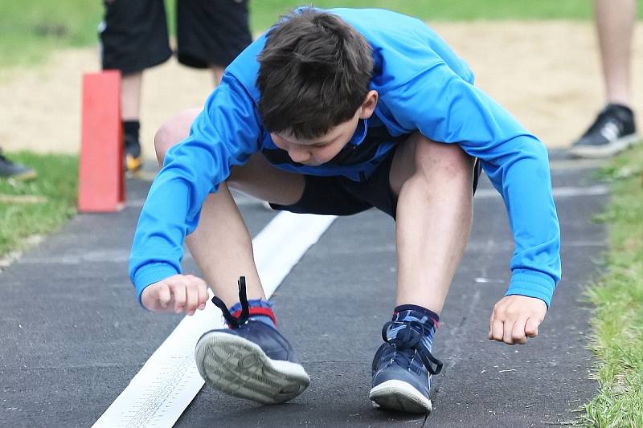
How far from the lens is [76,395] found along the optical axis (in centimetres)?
478

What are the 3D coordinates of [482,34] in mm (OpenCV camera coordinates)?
(1397, -1560, 18844)

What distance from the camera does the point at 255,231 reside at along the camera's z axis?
7.84 metres

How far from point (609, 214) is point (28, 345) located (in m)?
3.03

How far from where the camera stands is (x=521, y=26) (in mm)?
19516

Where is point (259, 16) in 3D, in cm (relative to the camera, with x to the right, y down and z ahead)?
(-61, -193, 2125)

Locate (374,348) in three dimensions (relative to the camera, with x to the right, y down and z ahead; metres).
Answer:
(0.13, 0.33, 5.34)

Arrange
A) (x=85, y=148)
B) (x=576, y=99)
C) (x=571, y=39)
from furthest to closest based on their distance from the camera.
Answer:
(x=571, y=39) → (x=576, y=99) → (x=85, y=148)

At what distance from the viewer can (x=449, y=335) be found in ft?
18.1

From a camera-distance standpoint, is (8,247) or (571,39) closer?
(8,247)

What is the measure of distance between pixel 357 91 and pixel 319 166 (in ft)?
1.77

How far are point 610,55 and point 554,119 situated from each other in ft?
10.4

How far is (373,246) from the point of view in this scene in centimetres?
743

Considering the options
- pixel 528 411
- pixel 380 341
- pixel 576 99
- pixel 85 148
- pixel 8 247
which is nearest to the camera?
pixel 528 411

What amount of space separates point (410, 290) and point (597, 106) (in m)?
9.97

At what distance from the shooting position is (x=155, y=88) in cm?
1588

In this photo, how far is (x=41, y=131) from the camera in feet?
42.5

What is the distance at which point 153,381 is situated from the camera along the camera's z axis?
4.94m

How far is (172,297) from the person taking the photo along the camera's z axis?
3.96m

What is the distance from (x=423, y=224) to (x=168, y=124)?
0.71m

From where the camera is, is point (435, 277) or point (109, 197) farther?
point (109, 197)

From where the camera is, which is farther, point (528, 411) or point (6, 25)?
point (6, 25)

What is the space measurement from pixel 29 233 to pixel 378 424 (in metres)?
3.74
